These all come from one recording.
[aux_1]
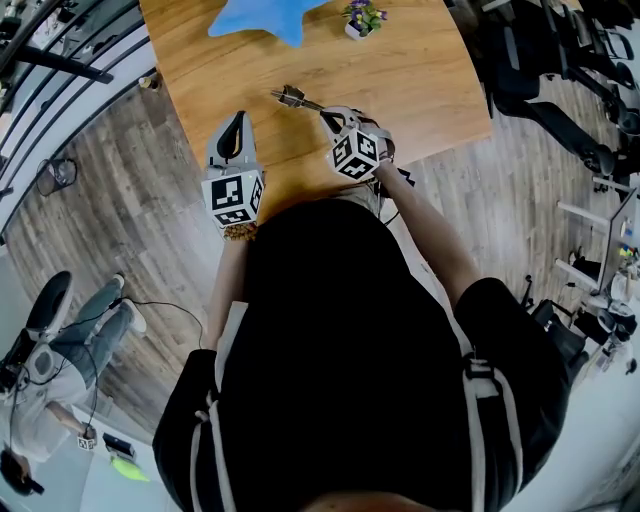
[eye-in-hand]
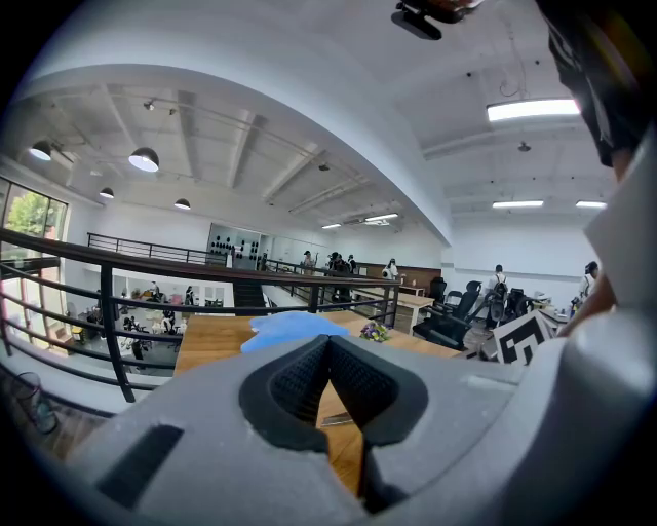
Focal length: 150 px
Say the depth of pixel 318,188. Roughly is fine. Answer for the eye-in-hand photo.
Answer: 4.9 metres.
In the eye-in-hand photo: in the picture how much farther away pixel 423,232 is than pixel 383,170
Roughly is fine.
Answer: 3.6 metres.
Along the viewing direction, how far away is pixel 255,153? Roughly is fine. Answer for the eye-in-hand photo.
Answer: 3.4 metres.
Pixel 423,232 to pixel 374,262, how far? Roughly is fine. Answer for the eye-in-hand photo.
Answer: 2.2 metres.
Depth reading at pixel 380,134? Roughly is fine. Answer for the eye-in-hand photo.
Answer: 1.6 metres.
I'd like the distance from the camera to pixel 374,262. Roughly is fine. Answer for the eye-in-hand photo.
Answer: 6.1 metres.
